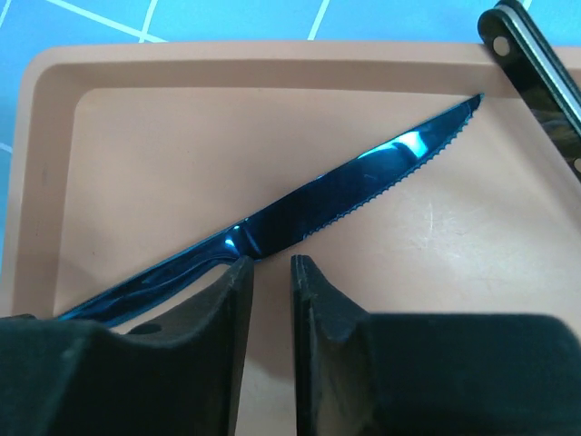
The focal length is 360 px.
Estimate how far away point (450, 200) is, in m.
0.142
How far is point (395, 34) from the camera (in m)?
0.157
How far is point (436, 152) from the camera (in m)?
0.142
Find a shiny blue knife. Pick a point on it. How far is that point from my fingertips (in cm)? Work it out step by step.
Where the fingertips would meet: pixel (271, 261), depth ~ 14.9 cm
Shiny blue knife: pixel (321, 202), depth ~ 14.9 cm
Forward = object depth - fingertip depth = 14.9 - 14.9 = 0.0 cm
Right of the fingertips ~ 2.1 cm
Down from the fingertips ~ -2.5 cm
Total distance = sqrt(forward**2 + right**2 + down**2) = sqrt(0.0**2 + 2.1**2 + (-2.5)**2) = 3.3 cm
